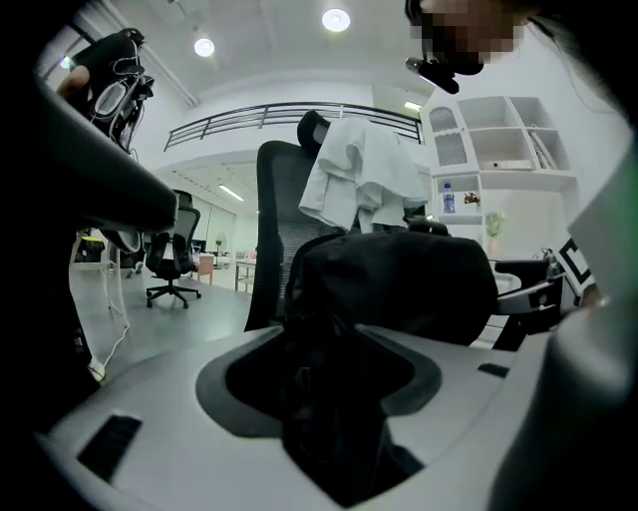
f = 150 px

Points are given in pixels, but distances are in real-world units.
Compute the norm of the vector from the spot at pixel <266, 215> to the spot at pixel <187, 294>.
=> 2.05 m.
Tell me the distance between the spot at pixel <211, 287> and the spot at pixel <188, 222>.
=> 1.29 m.
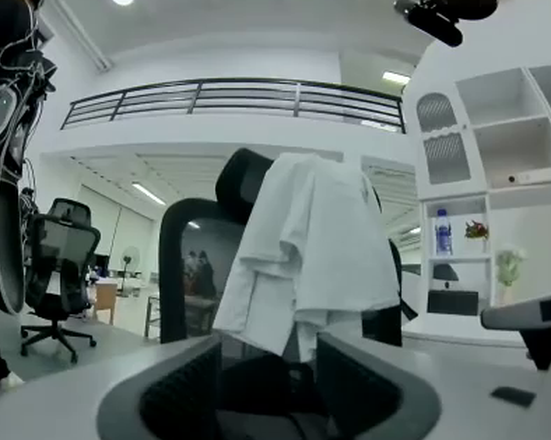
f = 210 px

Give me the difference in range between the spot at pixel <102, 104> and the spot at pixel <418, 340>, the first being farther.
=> 2.40 m.
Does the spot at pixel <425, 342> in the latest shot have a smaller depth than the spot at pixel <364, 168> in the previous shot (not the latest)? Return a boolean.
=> False
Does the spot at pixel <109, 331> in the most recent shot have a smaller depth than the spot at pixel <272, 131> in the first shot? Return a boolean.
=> True
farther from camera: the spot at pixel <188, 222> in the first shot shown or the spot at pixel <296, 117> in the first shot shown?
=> The spot at pixel <296, 117> in the first shot shown.
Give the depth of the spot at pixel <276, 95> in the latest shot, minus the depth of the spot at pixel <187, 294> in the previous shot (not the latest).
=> 1.42 m.
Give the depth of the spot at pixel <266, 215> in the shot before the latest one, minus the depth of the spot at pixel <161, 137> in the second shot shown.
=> -2.21 m.
